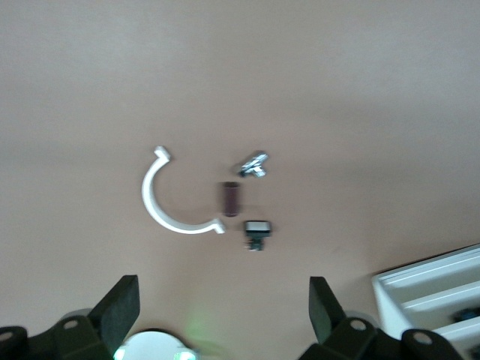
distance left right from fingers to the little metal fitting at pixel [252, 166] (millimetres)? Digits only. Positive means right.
28

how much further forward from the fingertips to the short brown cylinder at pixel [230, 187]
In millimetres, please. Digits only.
376

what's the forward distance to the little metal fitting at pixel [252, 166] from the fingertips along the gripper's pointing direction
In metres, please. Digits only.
0.365

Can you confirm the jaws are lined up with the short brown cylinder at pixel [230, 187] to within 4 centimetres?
Yes.

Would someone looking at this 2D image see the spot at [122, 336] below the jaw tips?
Yes.

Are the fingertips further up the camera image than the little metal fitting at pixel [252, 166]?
No.

